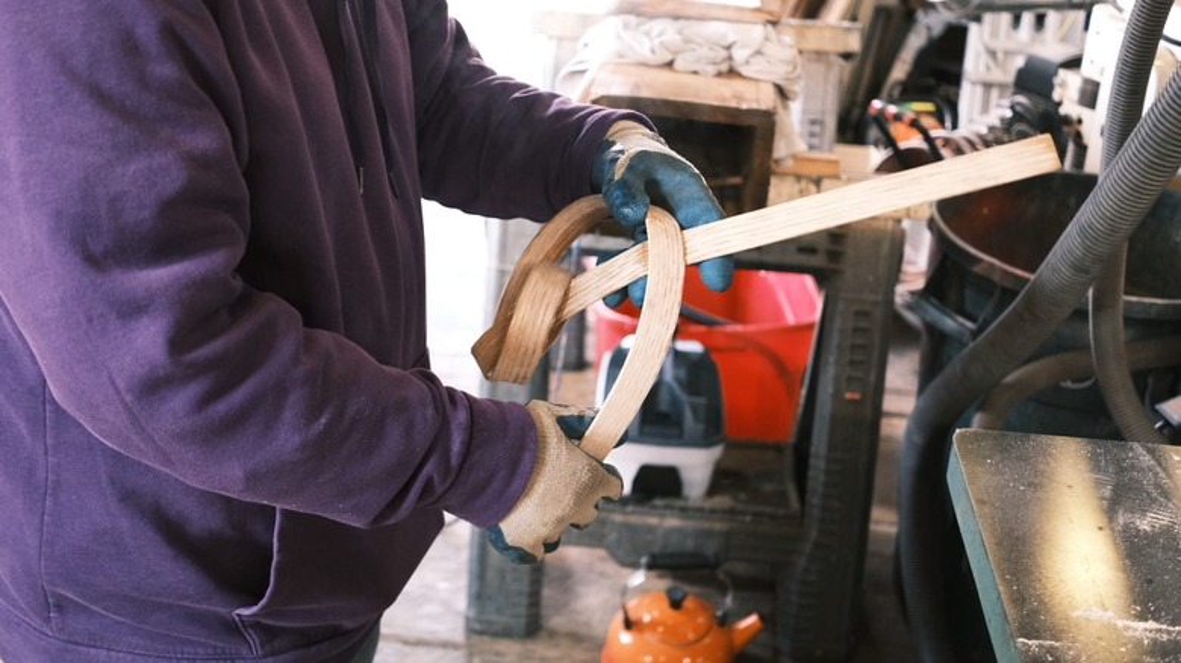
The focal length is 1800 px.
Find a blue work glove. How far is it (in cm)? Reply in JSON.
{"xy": [660, 185], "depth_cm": 190.6}
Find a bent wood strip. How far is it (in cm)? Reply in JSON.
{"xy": [732, 239], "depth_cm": 178.6}
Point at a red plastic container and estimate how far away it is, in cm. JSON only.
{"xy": [744, 345], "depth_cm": 305.8}
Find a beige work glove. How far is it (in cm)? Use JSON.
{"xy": [556, 486], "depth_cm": 171.5}
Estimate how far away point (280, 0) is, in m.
1.636
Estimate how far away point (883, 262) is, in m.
2.577
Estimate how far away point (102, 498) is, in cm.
166.2
